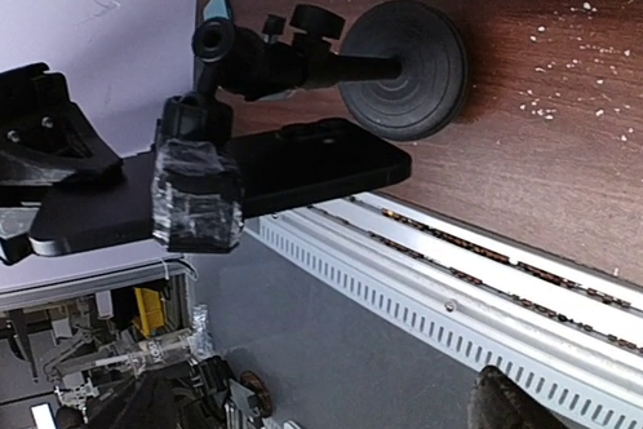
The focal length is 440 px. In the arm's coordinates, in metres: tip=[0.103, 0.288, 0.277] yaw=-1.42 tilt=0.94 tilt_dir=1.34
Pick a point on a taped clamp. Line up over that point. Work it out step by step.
Taped clamp: pixel (196, 198)
Where the gripper would land: (619, 207)
Offset right in the image ≈ -0.054 m
Offset up in the image ≈ 0.041 m
Image right, in the arm's axes = (cos(yaw), sin(yaw)) = (cos(-1.42), sin(-1.42)) = (0.150, -0.989)
Image up, in the arm's axes = (-sin(yaw), cos(yaw)) = (0.989, 0.150)
Move = offset right × image right + offset up × image up = -0.054 × (0.150, -0.989) + 0.041 × (0.989, 0.150) = (0.032, 0.060) m
Target = tip + move = (0.103, 0.288) + (0.032, 0.060) = (0.135, 0.348) m
Distance to move = √(0.032² + 0.060²) = 0.068 m
Already lined up (within 0.02 m)? 0.068 ≥ 0.02, so no
